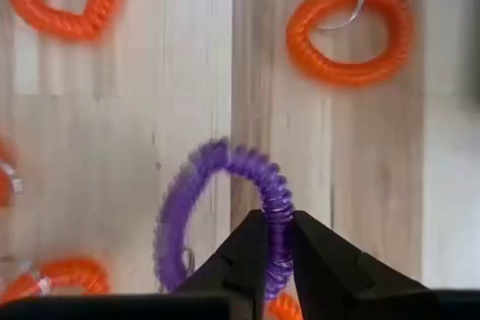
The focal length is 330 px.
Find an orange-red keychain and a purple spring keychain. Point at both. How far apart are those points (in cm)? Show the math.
Orange-red keychain: at (357, 74), depth ≈ 14.3 cm
Purple spring keychain: at (205, 156), depth ≈ 13.4 cm
Difference in the image plane ≈ 7.4 cm
Depth difference = 14.3 - 13.4 = 0.9 cm
Total distance = sqrt(difference in the image plane^2 + depth difference^2) = sqrt(7.4^2 + 0.9^2) = 7.5 cm
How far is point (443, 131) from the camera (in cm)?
15.1
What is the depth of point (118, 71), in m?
0.14
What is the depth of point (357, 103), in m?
0.15
